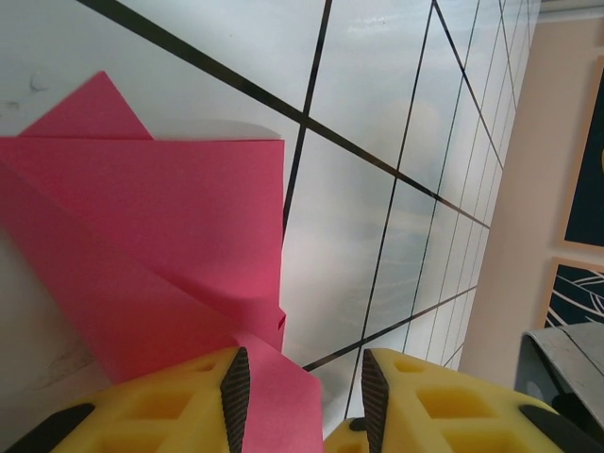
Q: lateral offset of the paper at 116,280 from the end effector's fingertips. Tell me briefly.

Looks like 0.038 metres to the left.

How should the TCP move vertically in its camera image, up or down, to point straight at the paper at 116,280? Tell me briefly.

Up.

